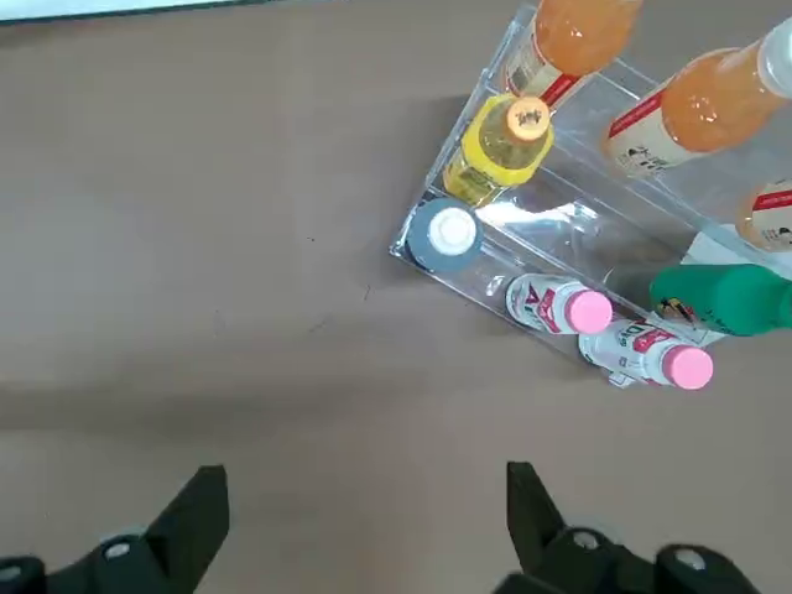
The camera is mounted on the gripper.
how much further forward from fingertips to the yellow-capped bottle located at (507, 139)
18.2 centimetres.

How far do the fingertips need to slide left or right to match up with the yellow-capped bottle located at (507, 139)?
8.2 centimetres to the right.

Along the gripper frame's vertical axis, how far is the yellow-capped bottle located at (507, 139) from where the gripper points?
14.1 centimetres up.

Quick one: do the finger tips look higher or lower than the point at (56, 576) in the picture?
Higher.

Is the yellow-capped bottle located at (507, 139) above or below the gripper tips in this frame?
Above.

